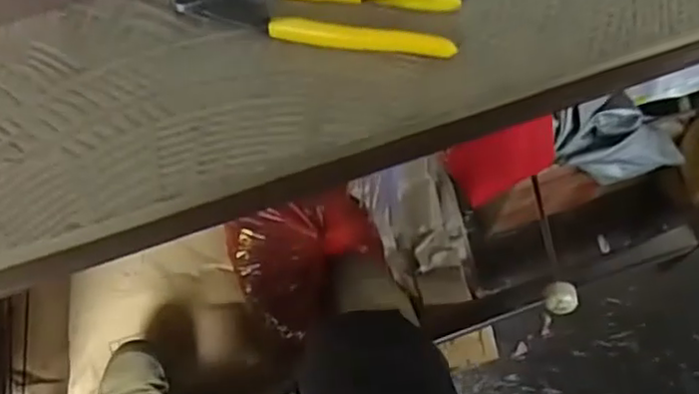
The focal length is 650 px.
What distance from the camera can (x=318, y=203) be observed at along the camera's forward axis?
3.464ft

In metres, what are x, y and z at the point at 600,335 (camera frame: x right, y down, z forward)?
(0.423, 0.233, 1.131)

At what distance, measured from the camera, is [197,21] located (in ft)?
1.252

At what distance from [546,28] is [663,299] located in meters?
0.913

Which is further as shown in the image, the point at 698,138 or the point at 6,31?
the point at 698,138

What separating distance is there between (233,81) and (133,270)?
28.78 inches

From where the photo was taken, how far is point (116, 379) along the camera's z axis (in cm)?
86.8

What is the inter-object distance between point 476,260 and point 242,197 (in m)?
0.873

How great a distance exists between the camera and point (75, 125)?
347mm

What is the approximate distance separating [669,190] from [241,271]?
0.786 meters

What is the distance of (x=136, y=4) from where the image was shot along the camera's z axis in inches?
15.30

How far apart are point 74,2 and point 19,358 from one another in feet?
2.684

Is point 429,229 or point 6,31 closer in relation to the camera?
point 6,31

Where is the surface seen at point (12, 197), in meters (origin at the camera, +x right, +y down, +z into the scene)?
(-0.170, 0.000, 0.324)

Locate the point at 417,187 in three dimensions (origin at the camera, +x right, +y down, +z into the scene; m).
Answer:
(0.121, -0.018, 1.183)

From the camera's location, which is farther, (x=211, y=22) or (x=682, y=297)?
(x=682, y=297)

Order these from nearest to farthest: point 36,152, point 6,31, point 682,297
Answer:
point 36,152 → point 6,31 → point 682,297

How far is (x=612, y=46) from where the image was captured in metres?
0.380

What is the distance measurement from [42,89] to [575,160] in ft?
2.719

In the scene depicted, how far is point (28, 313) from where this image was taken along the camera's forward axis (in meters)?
1.047

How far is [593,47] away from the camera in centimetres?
38.0

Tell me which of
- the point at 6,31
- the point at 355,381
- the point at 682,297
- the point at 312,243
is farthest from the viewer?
the point at 682,297

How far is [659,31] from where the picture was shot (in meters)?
0.386
